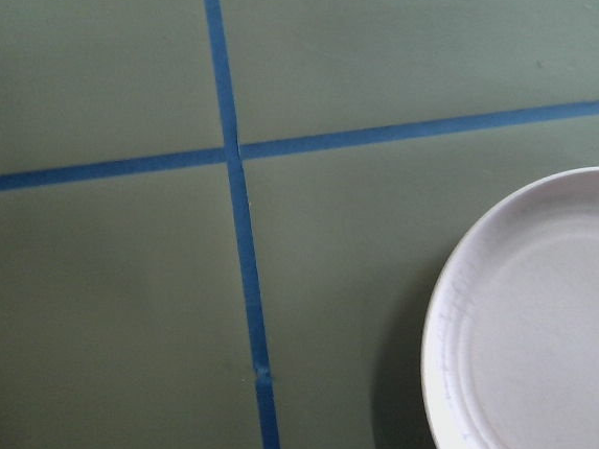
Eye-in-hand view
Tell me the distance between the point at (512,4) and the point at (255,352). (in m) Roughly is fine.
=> Around 0.26 m
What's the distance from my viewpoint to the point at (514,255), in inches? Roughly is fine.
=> Around 11 in
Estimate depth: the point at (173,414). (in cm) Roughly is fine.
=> Around 26 cm
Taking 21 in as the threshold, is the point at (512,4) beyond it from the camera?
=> No
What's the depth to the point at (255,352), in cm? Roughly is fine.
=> Around 27 cm
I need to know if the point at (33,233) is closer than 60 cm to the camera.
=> Yes
